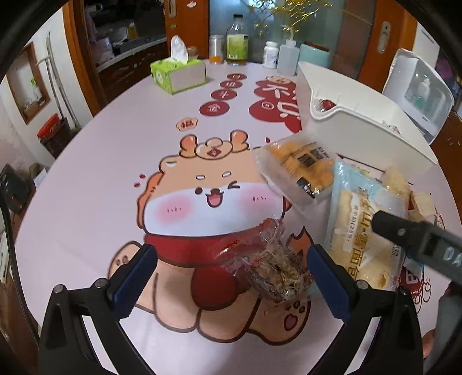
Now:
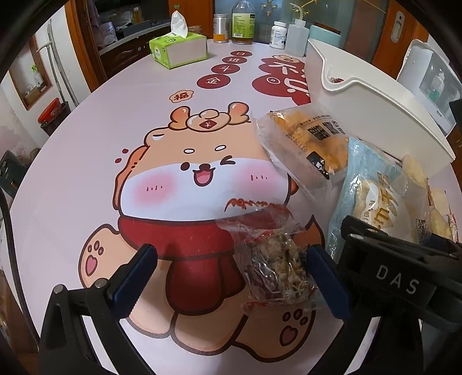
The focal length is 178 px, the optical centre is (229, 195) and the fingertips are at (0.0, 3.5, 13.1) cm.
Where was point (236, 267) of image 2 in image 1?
[245, 270]
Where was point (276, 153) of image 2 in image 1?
[272, 178]
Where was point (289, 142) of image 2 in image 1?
[282, 169]
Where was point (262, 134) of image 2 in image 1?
[260, 163]
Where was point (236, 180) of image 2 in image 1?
[241, 201]
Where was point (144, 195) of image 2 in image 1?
[165, 215]
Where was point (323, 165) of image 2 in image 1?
[310, 187]
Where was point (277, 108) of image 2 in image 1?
[272, 135]
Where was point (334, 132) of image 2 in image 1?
[319, 158]
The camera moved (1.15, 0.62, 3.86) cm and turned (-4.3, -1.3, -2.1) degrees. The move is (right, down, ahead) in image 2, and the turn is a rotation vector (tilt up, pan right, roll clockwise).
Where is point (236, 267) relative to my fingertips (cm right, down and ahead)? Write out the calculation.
In image 1: (245, 270)
Lens distortion: too large to triangulate
Depth by eye ≈ 12.3 cm
Right of the camera ≈ 0.5 cm
Down from the camera ≈ 5.3 cm
Offset = (right, down, depth) - fingertips = (0.5, 5.3, 12.3) - (0.0, 3.5, 13.1) = (0.5, 1.8, -0.8) cm
Would closing now pinch that exact spot? maybe
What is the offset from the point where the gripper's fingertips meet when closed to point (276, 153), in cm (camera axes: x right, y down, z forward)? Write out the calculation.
In image 1: (272, 178)
Lens distortion: too large to triangulate
Depth by eye ≈ 14.1 cm
Right of the camera ≈ 3.9 cm
Down from the camera ≈ -3.5 cm
Offset = (right, down, depth) - fingertips = (3.9, -3.5, 14.1) - (0.0, 3.5, 13.1) = (3.9, -7.0, 1.0) cm
Would closing now pinch that exact spot? no
